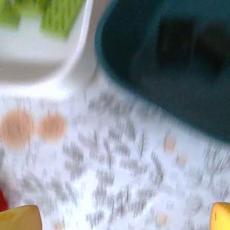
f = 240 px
The distance separating the teal tray at (183,108) from the fingertips is fifteen centimetres.
